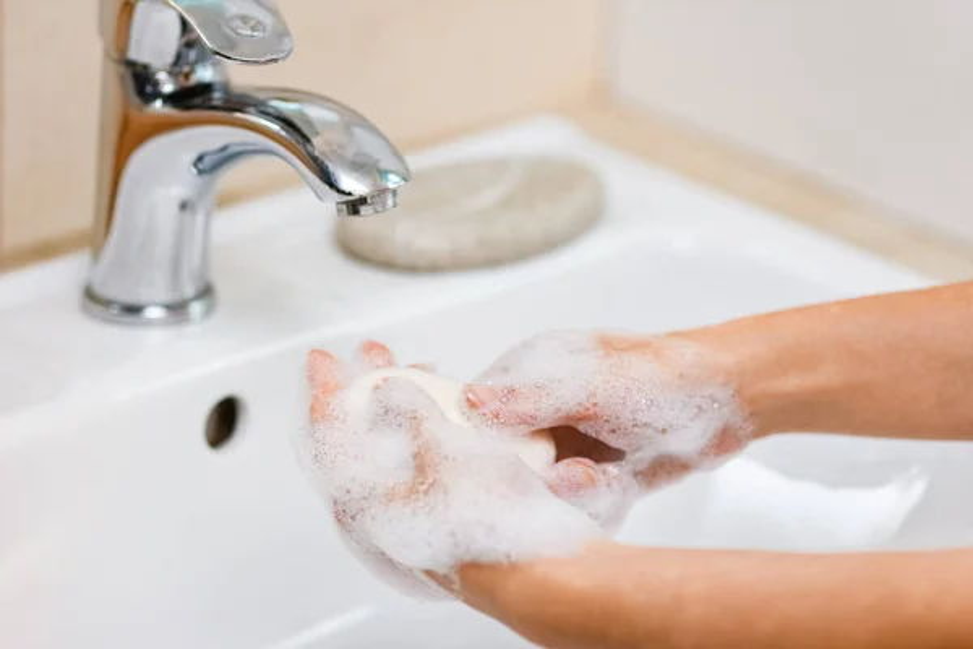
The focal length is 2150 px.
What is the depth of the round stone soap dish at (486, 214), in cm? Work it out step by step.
Endpoints: (335, 229), (604, 199)
True span ~ 11.6 cm
Span in pixels = sqrt((604 - 335)**2 + (229 - 199)**2) = 271 px
Depth = focal length * true span / span in pixels = 2150 * 11.6 / 271 = 92.0 cm
